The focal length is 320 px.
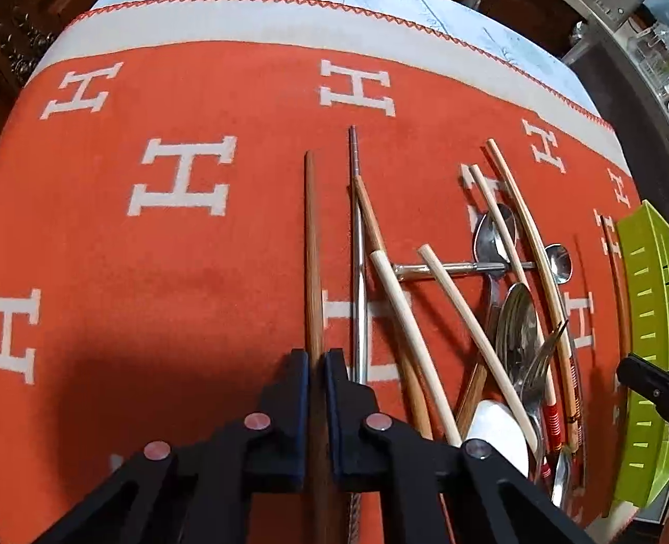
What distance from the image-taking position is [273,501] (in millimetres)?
109

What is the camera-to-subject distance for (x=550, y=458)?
5.66 inches

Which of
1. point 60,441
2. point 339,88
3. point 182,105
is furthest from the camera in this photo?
point 339,88

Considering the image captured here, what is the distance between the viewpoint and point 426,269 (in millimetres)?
147

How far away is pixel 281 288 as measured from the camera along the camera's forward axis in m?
0.133

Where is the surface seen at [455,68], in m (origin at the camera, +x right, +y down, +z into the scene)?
(0.103, -0.167, 0.213)

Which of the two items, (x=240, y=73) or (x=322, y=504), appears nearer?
(x=322, y=504)

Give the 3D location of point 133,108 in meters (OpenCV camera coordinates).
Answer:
(-0.108, -0.091, 0.134)

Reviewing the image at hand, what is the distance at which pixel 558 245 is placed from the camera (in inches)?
7.04

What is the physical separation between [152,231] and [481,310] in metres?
0.166

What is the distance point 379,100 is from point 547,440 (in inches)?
9.33

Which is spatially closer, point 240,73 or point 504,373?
point 504,373

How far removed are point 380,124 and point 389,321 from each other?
0.111 m

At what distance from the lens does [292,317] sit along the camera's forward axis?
131mm

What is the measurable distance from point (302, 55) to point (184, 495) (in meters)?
0.226

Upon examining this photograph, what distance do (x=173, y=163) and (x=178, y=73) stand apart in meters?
0.068

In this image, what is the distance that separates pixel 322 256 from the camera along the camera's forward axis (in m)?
0.141

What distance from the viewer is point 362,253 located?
14.5 centimetres

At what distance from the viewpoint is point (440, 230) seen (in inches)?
6.38

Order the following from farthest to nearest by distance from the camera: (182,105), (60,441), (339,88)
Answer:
(339,88), (182,105), (60,441)

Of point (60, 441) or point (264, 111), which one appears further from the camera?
point (264, 111)

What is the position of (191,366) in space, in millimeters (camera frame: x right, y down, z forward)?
(-57, 38, 115)

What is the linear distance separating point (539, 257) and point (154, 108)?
0.239 m
